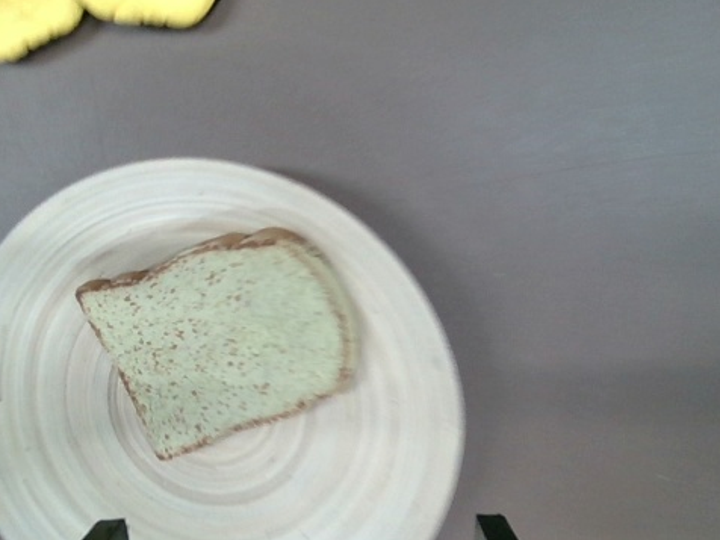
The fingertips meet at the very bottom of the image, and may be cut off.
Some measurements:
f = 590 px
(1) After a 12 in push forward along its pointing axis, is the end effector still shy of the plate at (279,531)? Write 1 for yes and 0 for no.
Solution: 0
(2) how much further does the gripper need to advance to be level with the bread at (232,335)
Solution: 169 mm or so.
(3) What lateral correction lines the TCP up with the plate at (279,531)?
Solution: It comes to 27 mm to the left.
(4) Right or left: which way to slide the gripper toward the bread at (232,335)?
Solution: Going by the photo, left.
